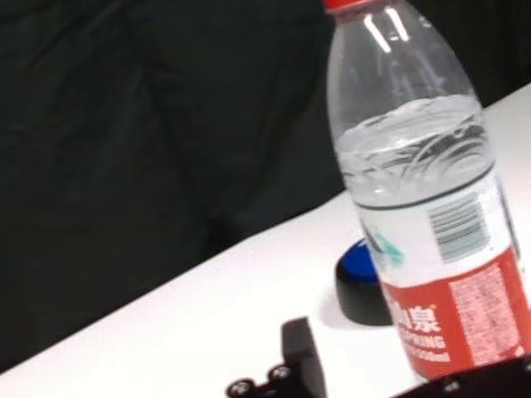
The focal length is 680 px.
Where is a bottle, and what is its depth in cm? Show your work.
Location: (405, 110)
Edges: (344, 176), (486, 137)
Size in the image = sqrt((486 - 344)^2 + (176 - 137)^2) = 147 px
Physical size: about 6.0 cm
Depth = focal length * physical size / size in the image = 680 * 6.0 / 147 = 27.8 cm
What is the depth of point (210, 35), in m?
0.62
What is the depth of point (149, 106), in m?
0.62
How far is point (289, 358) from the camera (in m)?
0.18
